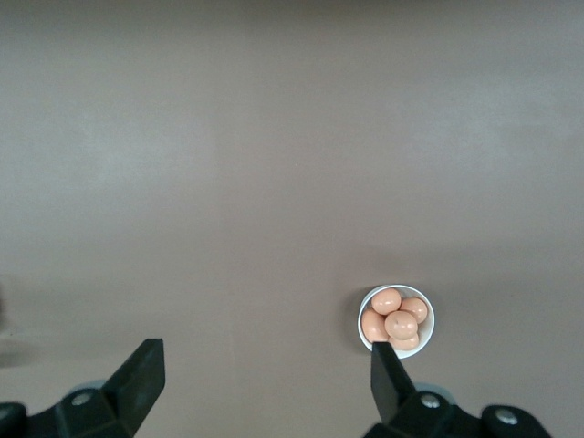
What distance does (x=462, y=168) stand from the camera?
1.847 ft

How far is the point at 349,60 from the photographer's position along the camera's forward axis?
54.4cm

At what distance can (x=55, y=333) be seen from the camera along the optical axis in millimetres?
582

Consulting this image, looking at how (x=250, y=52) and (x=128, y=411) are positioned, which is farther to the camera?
(x=250, y=52)

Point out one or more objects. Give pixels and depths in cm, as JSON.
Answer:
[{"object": "bowl", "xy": [428, 311], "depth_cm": 55.4}]

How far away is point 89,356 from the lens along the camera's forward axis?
0.586m

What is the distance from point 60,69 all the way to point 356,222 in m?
0.518

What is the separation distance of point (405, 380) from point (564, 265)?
621 millimetres

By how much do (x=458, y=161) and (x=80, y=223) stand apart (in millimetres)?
614

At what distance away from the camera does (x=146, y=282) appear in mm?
575

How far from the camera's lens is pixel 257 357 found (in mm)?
590

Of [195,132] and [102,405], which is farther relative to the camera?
[195,132]

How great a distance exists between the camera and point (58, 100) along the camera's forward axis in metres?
0.544

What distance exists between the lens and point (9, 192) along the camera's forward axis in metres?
0.558

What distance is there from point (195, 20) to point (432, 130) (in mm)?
403

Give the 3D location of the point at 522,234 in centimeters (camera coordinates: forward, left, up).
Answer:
(57.5, -37.5, -2.2)

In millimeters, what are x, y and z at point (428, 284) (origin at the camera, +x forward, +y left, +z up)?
(582, -222, -105)
